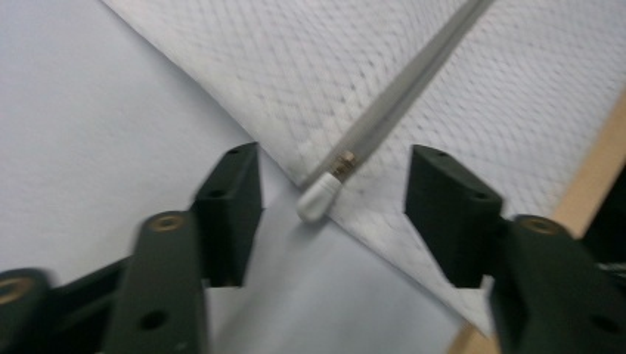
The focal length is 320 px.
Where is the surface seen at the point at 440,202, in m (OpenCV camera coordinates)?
(0.035, 0.007, 0.087)

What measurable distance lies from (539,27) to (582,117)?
2.37 inches

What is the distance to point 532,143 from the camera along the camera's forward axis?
15.9 cm

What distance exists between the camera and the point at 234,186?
79mm

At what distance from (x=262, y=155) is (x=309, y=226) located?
37 millimetres

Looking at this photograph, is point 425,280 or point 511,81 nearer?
point 425,280

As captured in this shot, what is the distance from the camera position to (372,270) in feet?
0.42

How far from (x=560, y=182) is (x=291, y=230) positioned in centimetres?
13.3

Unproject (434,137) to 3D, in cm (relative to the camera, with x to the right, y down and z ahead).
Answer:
(5.8, -1.9, 15.3)

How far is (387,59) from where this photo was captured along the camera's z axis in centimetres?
16.0

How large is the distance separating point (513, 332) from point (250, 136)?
11.5 cm

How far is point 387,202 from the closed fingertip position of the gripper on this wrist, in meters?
0.04

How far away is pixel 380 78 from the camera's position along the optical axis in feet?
0.51

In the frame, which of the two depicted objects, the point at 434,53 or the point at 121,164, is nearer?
the point at 121,164

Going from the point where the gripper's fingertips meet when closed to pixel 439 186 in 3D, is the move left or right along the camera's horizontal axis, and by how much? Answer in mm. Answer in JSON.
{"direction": "right", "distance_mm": 25}

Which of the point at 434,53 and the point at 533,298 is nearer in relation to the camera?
the point at 533,298

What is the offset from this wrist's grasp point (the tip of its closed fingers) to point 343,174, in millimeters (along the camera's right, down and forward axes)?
(3, -3, 27)

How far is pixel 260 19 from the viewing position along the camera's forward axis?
160mm

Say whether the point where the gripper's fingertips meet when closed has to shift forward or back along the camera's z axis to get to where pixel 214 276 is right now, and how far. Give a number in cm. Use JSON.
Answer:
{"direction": "back", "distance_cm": 3.1}

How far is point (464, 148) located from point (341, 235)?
0.07m

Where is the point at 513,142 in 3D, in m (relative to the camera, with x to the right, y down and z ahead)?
(0.099, -0.017, 0.158)

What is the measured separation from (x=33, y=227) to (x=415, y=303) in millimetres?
148

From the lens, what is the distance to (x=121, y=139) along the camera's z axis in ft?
0.44

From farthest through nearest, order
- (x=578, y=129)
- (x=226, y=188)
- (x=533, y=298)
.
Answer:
1. (x=578, y=129)
2. (x=226, y=188)
3. (x=533, y=298)

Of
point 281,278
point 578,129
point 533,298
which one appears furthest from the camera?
point 578,129

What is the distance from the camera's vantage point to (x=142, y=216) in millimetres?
125

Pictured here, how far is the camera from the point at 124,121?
137mm
